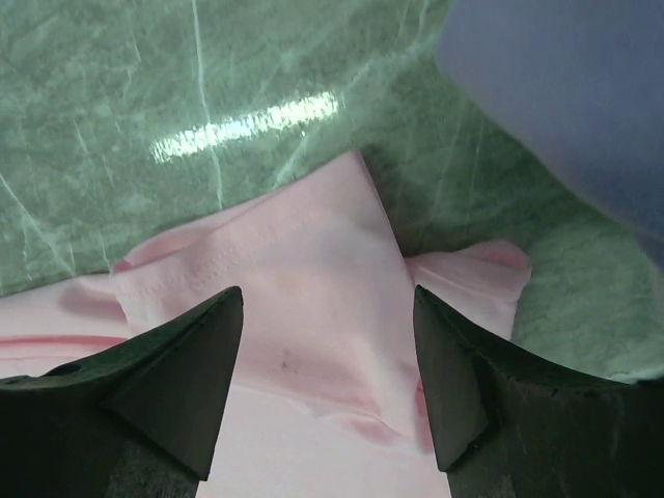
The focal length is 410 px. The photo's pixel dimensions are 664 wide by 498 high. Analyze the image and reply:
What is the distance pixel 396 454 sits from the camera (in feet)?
0.790

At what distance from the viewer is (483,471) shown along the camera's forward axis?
76 mm

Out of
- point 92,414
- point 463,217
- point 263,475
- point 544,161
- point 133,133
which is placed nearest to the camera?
point 92,414

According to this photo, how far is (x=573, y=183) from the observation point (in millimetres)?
87

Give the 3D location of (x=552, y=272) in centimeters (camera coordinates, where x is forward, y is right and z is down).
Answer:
(18.1, 9.5, 1.1)

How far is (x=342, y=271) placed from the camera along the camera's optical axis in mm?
187

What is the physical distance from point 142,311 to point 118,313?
34 mm

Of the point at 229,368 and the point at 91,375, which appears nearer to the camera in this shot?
the point at 91,375

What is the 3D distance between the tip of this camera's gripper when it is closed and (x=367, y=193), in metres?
0.051

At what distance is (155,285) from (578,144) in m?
0.186

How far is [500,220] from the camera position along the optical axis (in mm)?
178

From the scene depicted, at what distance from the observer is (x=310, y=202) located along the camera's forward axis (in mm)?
187

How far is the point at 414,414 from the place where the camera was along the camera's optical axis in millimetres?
183

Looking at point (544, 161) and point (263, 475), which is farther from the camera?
point (263, 475)

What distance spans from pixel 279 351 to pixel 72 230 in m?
0.141

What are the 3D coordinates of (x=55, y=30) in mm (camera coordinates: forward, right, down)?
(191, -134, -102)

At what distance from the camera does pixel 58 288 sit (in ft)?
0.783

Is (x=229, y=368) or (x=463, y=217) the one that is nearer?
(x=229, y=368)

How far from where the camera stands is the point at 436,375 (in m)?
0.109

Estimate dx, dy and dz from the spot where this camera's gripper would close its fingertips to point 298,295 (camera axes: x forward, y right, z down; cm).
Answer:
(5.4, -1.6, 0.5)

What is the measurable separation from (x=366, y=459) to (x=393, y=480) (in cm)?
2.2

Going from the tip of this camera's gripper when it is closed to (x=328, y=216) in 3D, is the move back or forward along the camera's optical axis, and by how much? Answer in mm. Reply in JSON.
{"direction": "forward", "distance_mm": 34}

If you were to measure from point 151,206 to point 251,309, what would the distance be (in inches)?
2.99

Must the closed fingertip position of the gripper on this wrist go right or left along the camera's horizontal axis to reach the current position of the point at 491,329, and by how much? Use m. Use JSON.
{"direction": "right", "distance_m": 0.066}

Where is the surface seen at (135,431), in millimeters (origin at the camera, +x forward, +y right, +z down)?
(73, -37, 33)

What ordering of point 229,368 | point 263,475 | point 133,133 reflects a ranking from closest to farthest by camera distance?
point 229,368 → point 133,133 → point 263,475

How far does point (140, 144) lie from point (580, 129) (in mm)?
194
